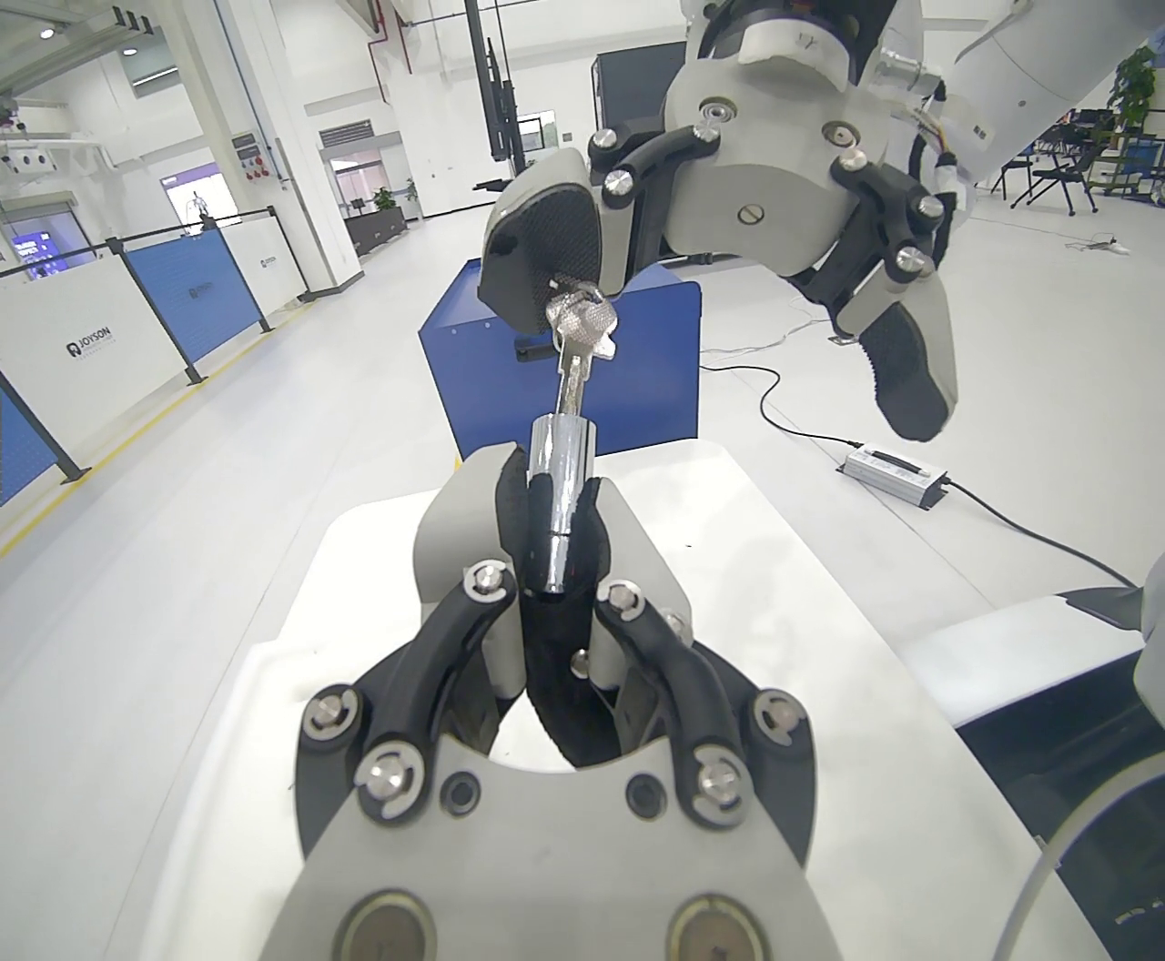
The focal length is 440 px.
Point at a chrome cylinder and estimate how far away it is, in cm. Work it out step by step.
Pixel: (560, 439)
Endpoints: (554, 593), (564, 414)
Span in the image = √((564 − 554)² + (593 − 414)²) = 179 px
Actual span ≈ 5.0 cm
Distance = focal length × actual span ÷ span in the image = 440 × 5.0 ÷ 179 = 12.3 cm
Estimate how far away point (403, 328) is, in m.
3.785
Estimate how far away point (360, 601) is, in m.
0.511
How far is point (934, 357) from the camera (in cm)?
11.5
